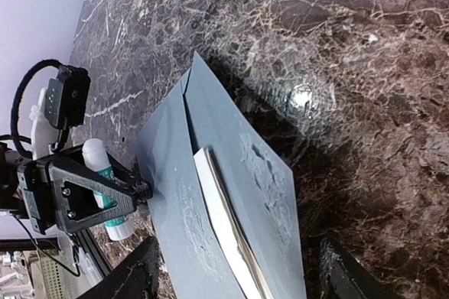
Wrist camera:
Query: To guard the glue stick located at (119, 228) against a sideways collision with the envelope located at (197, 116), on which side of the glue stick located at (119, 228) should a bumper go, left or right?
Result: right
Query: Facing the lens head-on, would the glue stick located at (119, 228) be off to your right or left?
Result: right
